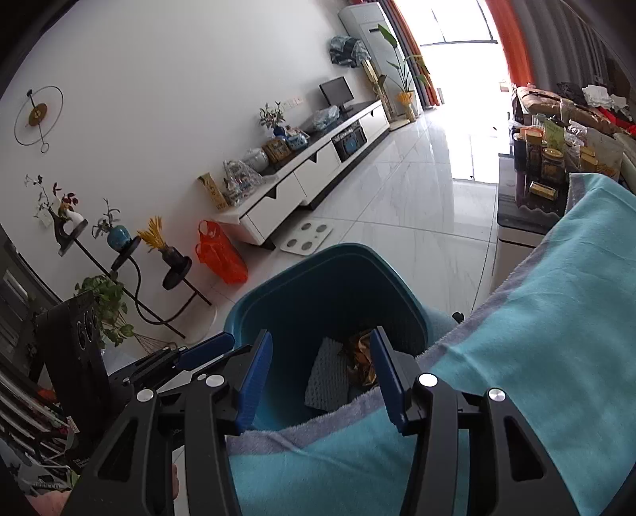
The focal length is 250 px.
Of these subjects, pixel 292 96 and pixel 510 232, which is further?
pixel 292 96

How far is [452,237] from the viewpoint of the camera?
1.072 meters

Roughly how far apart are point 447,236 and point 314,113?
5.571 ft

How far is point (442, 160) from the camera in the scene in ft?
5.146

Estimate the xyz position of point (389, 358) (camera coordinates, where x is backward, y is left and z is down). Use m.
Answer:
(-0.091, -0.028, 0.033)

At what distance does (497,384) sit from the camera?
88 millimetres

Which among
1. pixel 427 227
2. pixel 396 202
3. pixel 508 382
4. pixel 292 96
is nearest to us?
pixel 508 382

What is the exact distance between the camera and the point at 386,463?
0.087 metres

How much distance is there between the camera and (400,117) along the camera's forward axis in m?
2.421

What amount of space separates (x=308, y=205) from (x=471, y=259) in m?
1.159

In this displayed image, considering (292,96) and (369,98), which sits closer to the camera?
(292,96)

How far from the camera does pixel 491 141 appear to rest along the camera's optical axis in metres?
1.511

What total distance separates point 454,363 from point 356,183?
182.7 centimetres

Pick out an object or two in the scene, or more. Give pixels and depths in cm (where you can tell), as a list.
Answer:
- turquoise towel-like cloth (517, 357): 9.0 cm
- grey textured sheet (328, 377)

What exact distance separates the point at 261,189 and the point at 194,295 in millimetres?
838

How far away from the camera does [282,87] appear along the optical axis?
1615 millimetres

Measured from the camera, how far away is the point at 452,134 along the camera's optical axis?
1.809 metres

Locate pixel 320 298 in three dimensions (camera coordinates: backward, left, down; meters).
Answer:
(-0.322, 0.000, 0.032)
